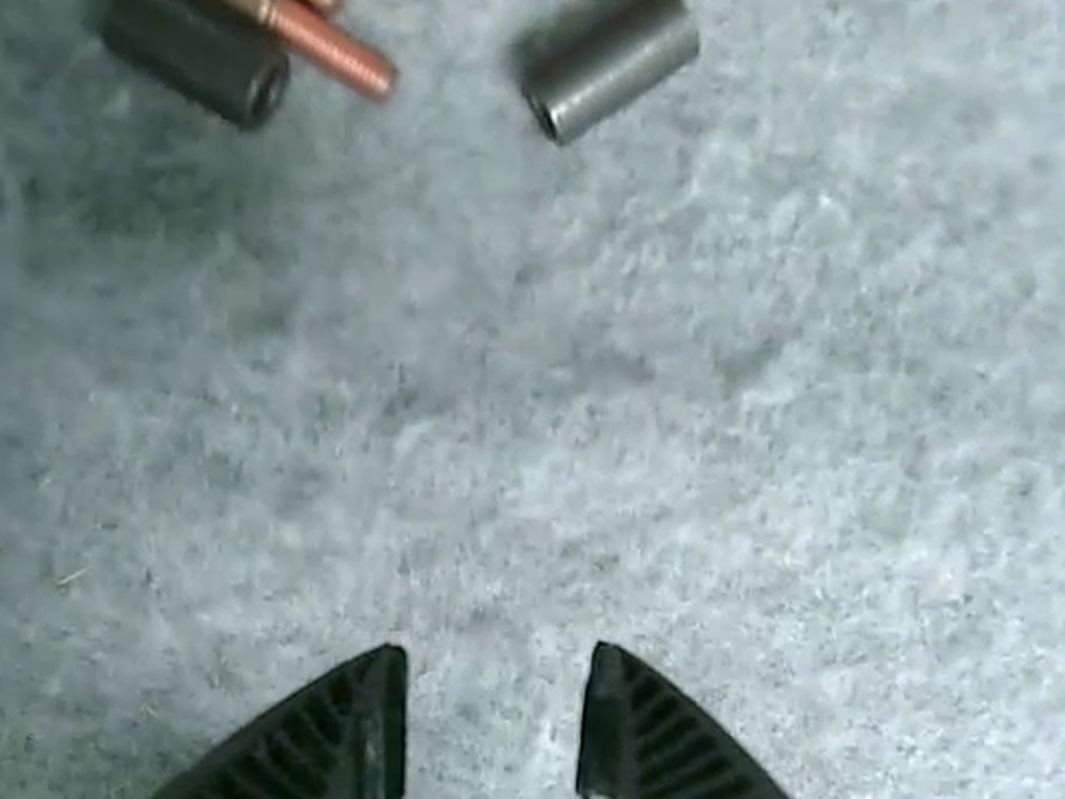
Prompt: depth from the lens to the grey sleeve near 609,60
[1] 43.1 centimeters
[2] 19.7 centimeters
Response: 2

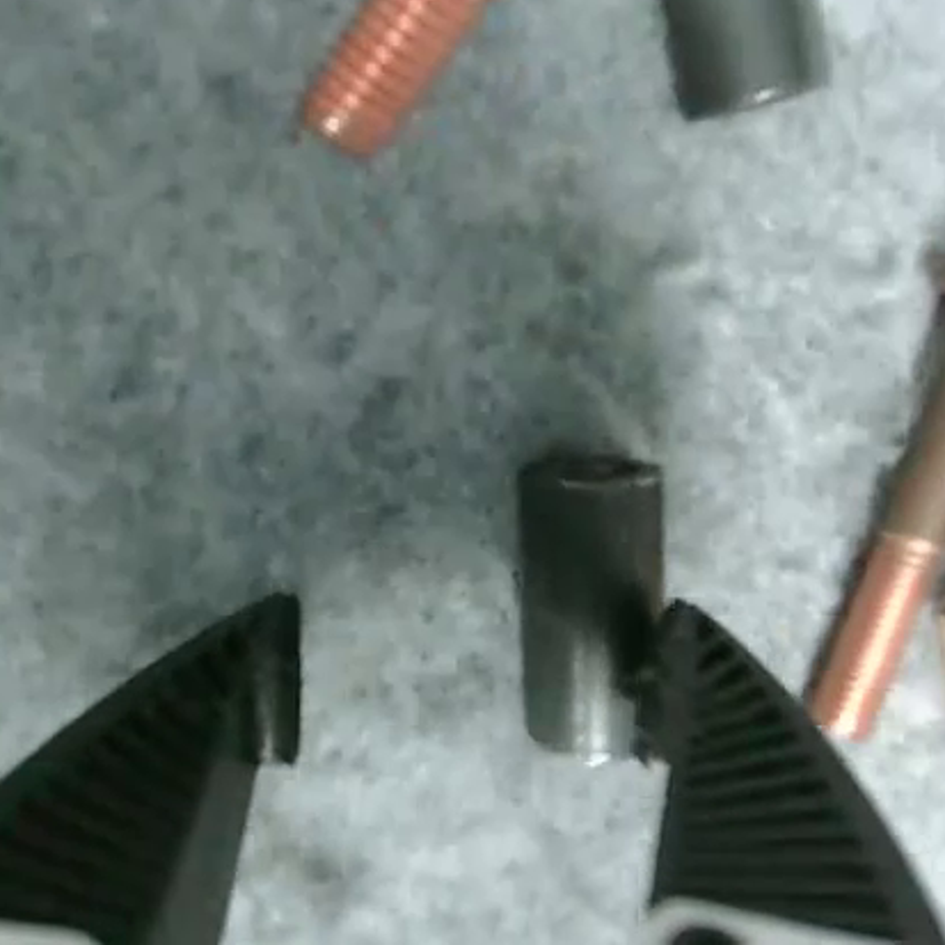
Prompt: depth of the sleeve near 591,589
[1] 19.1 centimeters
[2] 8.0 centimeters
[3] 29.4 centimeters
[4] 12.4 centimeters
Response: 4

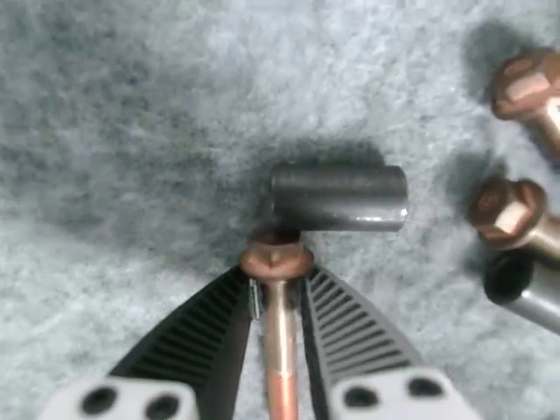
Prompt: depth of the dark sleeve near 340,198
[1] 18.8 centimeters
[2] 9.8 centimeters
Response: 2

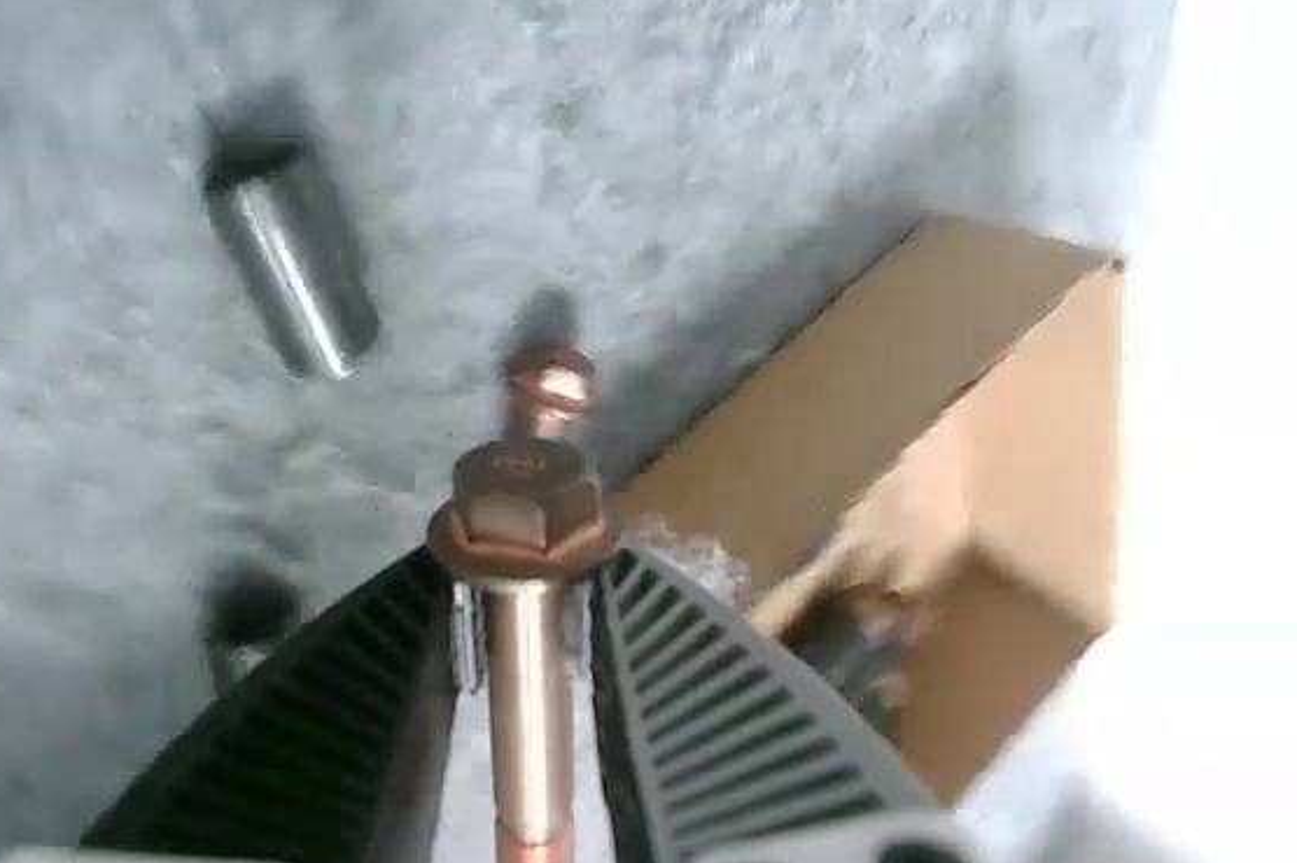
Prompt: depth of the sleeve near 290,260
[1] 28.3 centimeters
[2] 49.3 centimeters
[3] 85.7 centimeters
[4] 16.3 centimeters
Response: 4

